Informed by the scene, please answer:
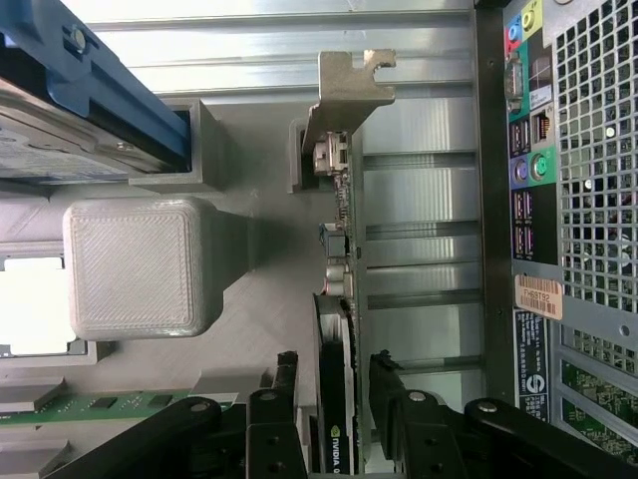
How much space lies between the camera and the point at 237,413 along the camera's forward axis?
0.337 feet

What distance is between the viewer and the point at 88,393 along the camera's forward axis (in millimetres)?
215

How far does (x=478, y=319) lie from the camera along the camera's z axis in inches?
8.96

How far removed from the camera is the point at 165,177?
0.17 m

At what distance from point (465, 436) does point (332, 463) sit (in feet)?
0.24

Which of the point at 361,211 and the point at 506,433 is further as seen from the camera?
the point at 361,211

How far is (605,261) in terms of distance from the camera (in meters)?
0.15

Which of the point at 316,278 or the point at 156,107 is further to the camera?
the point at 316,278

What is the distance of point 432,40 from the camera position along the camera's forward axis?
0.22 metres

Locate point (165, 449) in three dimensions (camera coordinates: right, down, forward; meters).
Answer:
(-0.033, 0.045, 0.084)

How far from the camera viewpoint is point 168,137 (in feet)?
0.51

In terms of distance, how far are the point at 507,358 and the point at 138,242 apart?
0.20 metres

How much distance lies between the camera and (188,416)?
94 millimetres

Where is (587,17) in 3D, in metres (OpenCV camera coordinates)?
(0.102, -0.086, 0.148)

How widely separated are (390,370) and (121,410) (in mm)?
146

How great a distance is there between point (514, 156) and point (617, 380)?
0.366ft

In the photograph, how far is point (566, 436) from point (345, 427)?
0.08 m

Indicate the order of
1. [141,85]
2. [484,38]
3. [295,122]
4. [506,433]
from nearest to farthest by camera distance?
[506,433] < [141,85] < [295,122] < [484,38]

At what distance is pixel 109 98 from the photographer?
10.7cm

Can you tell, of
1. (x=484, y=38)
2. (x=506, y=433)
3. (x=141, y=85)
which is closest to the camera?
(x=506, y=433)

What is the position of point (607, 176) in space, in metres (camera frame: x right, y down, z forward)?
(0.106, -0.025, 0.142)

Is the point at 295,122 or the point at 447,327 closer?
the point at 295,122

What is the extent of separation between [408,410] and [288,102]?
0.584ft
